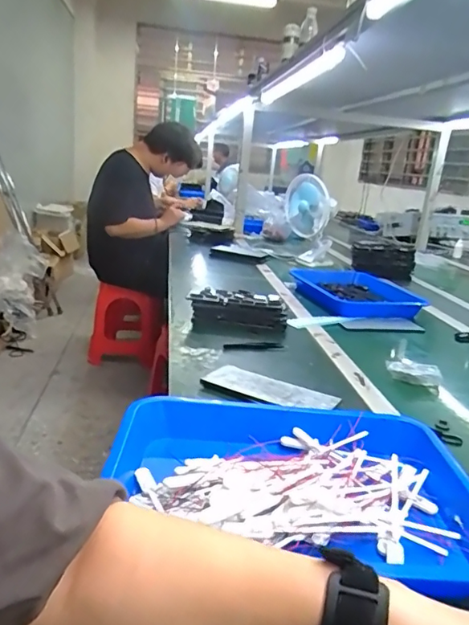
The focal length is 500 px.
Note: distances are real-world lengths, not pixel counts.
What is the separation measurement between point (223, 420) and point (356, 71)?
1.519 meters

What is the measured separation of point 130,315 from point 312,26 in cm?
182.3

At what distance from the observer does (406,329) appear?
1.129 meters

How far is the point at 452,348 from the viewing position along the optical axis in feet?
3.468

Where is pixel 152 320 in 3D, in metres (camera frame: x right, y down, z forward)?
(-0.400, 0.037, 2.427)

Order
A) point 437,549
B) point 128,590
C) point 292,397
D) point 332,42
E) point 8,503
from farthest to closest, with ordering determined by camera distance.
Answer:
point 332,42
point 292,397
point 437,549
point 128,590
point 8,503

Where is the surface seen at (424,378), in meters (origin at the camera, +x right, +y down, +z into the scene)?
(0.323, 0.113, 0.851)

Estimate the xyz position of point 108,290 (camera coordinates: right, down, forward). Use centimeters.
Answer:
(-60.1, -10.5, 237.6)

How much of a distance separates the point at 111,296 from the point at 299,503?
80.45 inches

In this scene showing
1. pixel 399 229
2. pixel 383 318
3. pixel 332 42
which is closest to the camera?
pixel 332 42

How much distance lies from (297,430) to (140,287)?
1831 mm

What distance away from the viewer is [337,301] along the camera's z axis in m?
1.224

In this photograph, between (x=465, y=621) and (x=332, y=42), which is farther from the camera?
(x=332, y=42)

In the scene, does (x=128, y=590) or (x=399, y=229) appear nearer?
(x=128, y=590)

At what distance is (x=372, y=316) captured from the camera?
1.190 meters

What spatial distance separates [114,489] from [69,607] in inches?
2.83

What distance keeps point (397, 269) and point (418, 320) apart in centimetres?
38.2

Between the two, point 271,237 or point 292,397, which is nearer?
point 292,397

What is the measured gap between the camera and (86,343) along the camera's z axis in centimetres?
265.1

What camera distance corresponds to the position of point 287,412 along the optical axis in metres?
0.622

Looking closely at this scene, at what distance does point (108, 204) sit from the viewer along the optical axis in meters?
2.224

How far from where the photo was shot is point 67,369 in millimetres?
2239

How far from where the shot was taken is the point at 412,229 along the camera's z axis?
7.485 feet
